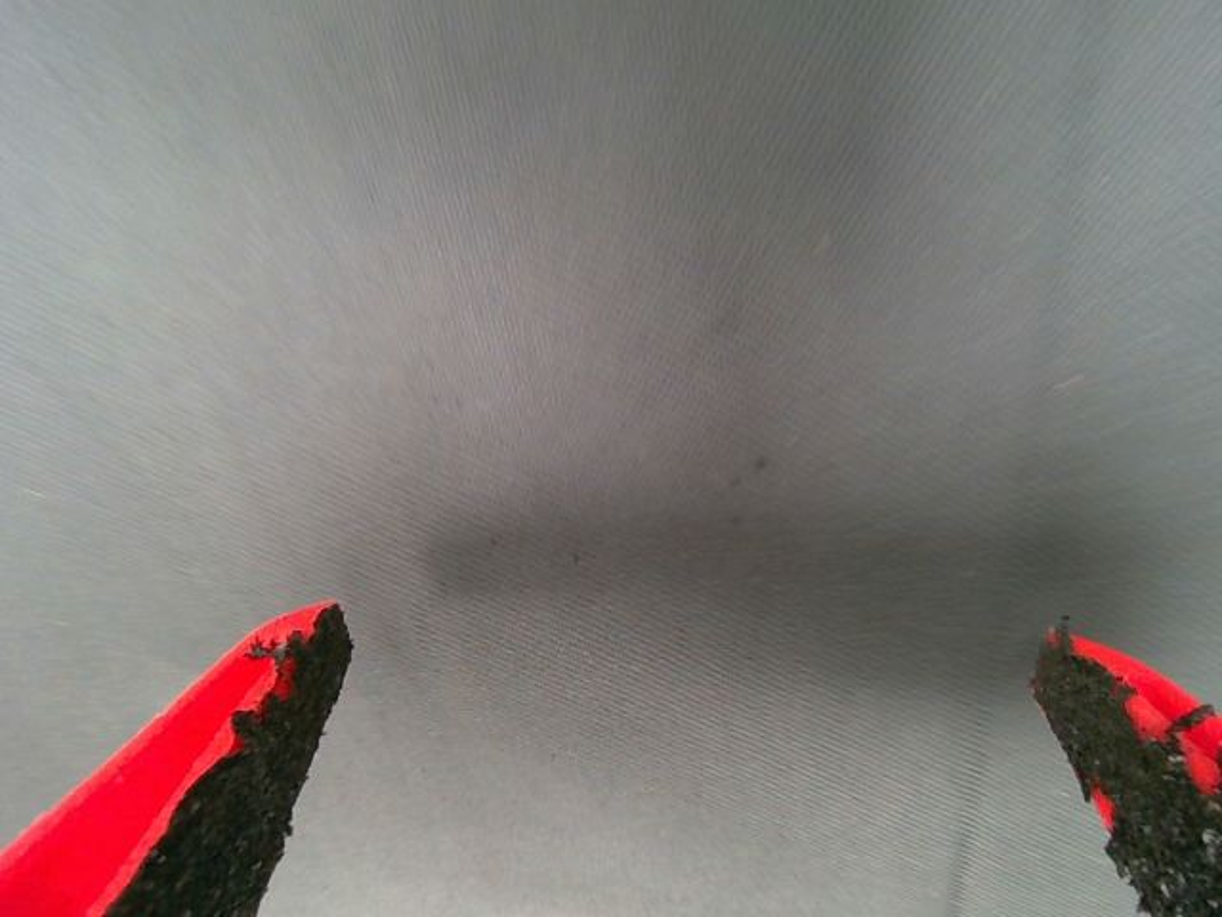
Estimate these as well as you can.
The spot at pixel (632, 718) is 0.0 inches above the tabletop.
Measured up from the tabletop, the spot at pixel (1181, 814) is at 1.5 inches.
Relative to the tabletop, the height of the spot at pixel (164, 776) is 1.9 inches.
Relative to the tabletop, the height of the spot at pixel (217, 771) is 1.8 inches.
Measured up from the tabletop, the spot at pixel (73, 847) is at 2.2 inches.
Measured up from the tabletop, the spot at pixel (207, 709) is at 1.6 inches.
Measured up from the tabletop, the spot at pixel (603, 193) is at 0.0 inches.
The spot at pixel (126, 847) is 2.1 inches above the tabletop.
